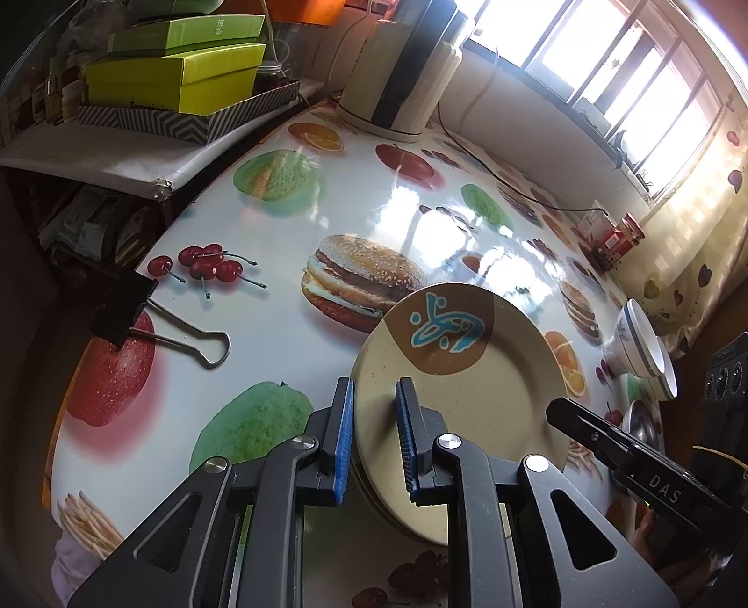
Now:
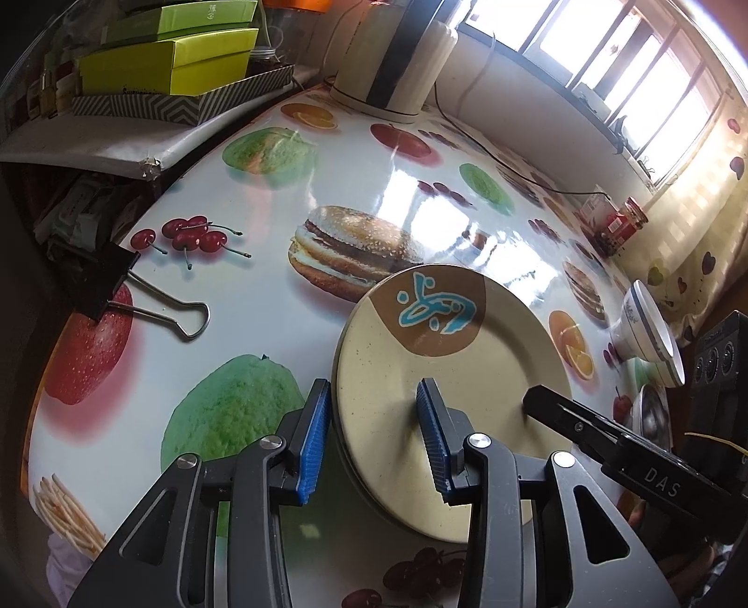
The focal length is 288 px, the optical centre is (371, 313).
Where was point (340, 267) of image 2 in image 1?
[349, 297]
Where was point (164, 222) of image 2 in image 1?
[180, 249]
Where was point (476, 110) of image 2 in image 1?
[478, 126]
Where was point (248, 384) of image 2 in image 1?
[269, 409]
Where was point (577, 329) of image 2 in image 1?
[569, 347]
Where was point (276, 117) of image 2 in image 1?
[284, 138]
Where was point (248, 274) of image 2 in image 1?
[264, 304]
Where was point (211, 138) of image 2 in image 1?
[220, 156]
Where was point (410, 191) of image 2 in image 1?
[411, 214]
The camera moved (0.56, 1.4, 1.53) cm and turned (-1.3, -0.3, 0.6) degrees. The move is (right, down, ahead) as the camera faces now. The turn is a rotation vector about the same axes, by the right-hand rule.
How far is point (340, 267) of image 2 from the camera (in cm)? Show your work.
Match in image 1: (349, 297)
Lens distortion: small
With the camera's turn undone = (349, 297) rotated by (1.3, 0.3, -0.6) degrees = (350, 291)
Disparity in y = 291 - 267 = 24 px
Pixels from centre = 291 - 313 = -22 px
Depth = (focal length * move down - pixels from centre * move ahead) / disparity = (288 * 1.4 - (-22) * 1.53) / 24 = (403.2 - (-33.66)) / 24 = 436.86 / 24 = 18.2 cm
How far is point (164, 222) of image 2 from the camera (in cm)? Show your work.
Match in image 1: (180, 249)
Lens distortion: too large to triangulate
Depth by eye ~ 14.6 cm
